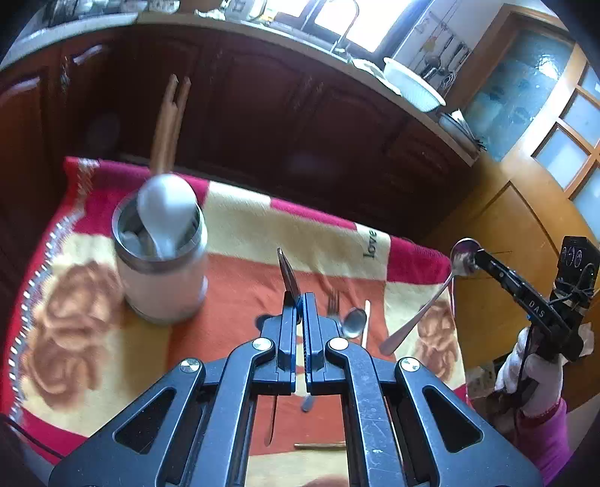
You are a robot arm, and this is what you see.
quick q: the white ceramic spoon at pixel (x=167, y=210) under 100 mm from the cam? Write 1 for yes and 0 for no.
0
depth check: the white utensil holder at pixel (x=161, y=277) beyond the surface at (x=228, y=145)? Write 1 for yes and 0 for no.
0
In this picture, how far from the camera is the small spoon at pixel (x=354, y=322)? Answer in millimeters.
approx. 342 mm
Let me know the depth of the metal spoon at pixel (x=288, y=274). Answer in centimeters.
approx. 11.5 cm
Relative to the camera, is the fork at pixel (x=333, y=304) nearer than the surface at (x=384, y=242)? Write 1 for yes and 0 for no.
1
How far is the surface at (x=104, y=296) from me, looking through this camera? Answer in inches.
approx. 8.1 in
